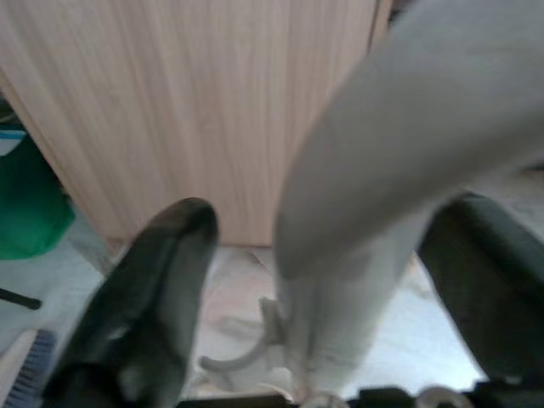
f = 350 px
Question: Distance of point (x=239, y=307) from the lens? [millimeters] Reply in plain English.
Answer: Along the camera's viewing axis, point (x=239, y=307) is 789 mm out.

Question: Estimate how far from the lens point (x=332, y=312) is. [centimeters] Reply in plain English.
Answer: Point (x=332, y=312) sits 8.6 cm from the camera.

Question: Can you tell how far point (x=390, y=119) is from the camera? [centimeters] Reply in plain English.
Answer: The distance between the lens and point (x=390, y=119) is 6.8 cm.

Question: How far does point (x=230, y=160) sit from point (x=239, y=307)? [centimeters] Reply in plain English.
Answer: The distance of point (x=239, y=307) from point (x=230, y=160) is about 36.2 cm.

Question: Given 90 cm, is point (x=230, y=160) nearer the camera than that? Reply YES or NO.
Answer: YES

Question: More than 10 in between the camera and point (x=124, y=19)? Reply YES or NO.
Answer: YES

